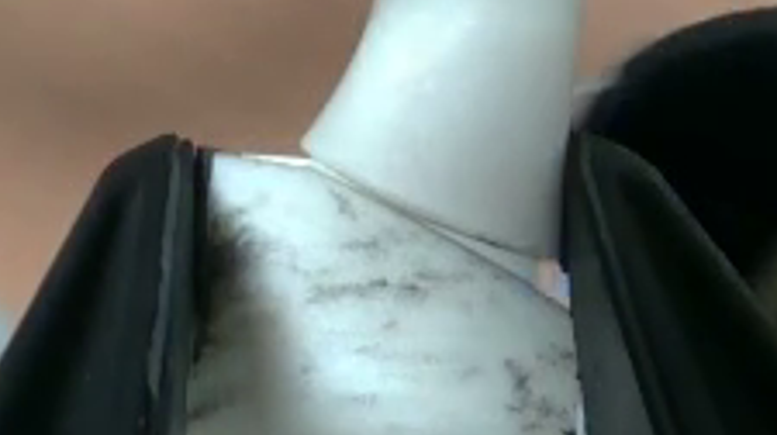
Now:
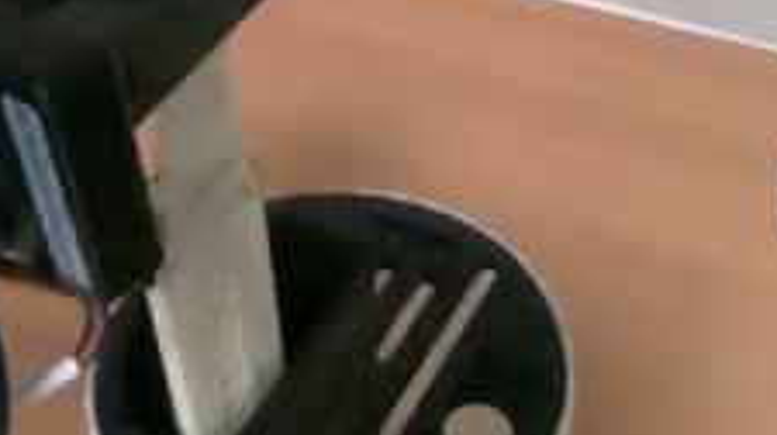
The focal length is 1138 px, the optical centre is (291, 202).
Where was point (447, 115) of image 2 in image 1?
out of view
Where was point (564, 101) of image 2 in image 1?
out of view
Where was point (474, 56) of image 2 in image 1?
out of view
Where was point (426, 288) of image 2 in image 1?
out of view
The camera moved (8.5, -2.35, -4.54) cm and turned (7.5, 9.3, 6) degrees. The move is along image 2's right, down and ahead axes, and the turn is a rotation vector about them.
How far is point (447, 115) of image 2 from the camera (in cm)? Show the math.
In image 1: out of view, so can't triangulate
Estimated depth ~ 76.2 cm
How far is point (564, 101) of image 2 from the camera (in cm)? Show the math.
In image 1: out of view, so can't triangulate
Estimated depth ~ 76.0 cm
